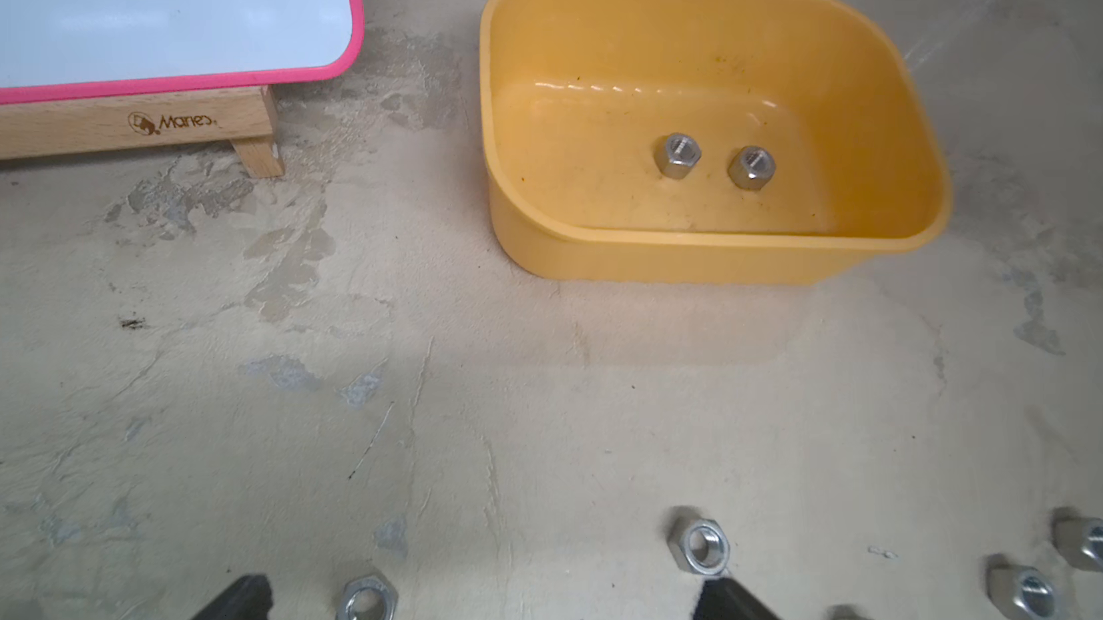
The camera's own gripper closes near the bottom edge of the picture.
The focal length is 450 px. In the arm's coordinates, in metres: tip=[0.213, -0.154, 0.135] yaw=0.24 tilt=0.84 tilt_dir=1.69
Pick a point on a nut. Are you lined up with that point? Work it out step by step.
Nut: pixel (366, 608)
Spot straight below the gripper: (462, 561)
Offset right in the image: about -0.041 m
Offset up in the image: about -0.018 m
Image right, in the arm's axes = (cos(yaw), sin(yaw)) = (cos(0.24), sin(0.24)) = (0.971, 0.238)
Image up, in the arm's axes = (-sin(yaw), cos(yaw)) = (-0.238, 0.971)
Move = offset right * image right + offset up * image up = -0.041 * (0.971, 0.238) + (-0.018) * (-0.238, 0.971) = (-0.036, -0.027) m
New position = tip + move = (0.213, -0.154) + (-0.036, -0.027) = (0.177, -0.181) m
Distance to move = sqrt((-0.036)^2 + (-0.027)^2) = 0.045 m
Lined up (within 0.02 m)? 0.045 >= 0.02, so no
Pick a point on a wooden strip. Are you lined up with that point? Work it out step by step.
Wooden strip: pixel (134, 121)
Spot straight below the gripper: (462, 561)
Offset right in the image: about -0.156 m
Offset up in the image: about 0.177 m
Image right, in the arm's axes = (cos(yaw), sin(yaw)) = (cos(0.24), sin(0.24)) = (0.971, 0.238)
Image up, in the arm's axes = (-sin(yaw), cos(yaw)) = (-0.238, 0.971)
Move = offset right * image right + offset up * image up = -0.156 * (0.971, 0.238) + 0.177 * (-0.238, 0.971) = (-0.194, 0.135) m
New position = tip + move = (0.213, -0.154) + (-0.194, 0.135) = (0.019, -0.019) m
Distance to move = sqrt((-0.194)^2 + 0.135^2) = 0.236 m
Lined up (within 0.02 m)? 0.236 >= 0.02, so no
